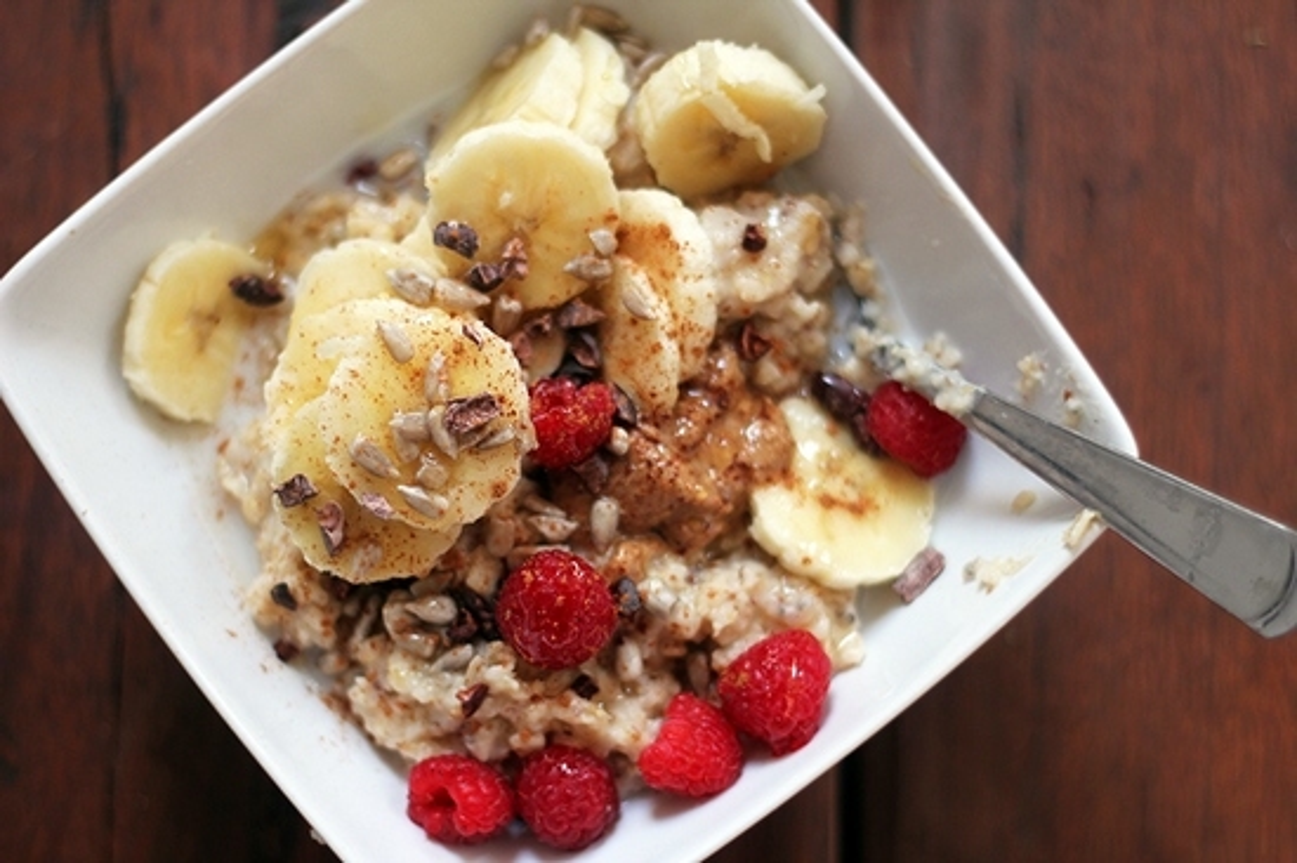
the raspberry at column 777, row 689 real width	0.7 in.
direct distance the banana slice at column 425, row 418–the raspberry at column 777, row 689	2.7 in.
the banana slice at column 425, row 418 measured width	1.3 in.
